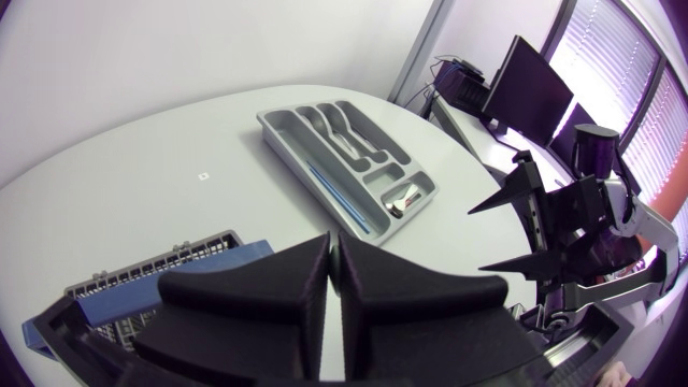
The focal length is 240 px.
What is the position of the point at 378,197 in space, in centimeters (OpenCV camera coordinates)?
(8.3, 4.0, 44.1)

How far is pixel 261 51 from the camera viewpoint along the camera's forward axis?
611mm

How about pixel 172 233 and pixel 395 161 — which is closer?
pixel 172 233

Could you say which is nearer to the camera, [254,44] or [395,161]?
[395,161]

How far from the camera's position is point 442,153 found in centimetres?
74.6

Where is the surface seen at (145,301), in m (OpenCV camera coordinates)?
(-0.089, 0.060, 0.078)

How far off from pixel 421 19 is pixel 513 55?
51.2 cm

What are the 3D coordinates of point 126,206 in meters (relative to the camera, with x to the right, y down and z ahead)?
(-0.351, 0.053, 0.299)

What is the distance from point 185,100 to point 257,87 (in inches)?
9.25

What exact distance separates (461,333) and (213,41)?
65.9 cm

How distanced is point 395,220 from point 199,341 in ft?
1.36

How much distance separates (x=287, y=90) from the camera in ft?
2.37

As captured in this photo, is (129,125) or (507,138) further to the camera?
(507,138)

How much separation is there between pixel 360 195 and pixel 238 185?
0.23 m

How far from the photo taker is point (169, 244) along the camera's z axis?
0.29 meters

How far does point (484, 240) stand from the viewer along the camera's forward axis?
0.51m

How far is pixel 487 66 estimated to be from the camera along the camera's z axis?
1.47 m

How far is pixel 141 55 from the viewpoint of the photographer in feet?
1.18

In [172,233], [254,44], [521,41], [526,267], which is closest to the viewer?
[526,267]

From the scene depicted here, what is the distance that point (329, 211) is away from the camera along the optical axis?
0.42 meters

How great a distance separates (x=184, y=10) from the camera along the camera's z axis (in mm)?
366

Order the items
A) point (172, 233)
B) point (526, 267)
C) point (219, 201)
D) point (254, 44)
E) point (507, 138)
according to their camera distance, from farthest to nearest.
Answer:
1. point (507, 138)
2. point (254, 44)
3. point (219, 201)
4. point (172, 233)
5. point (526, 267)

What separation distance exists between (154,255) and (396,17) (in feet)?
3.83
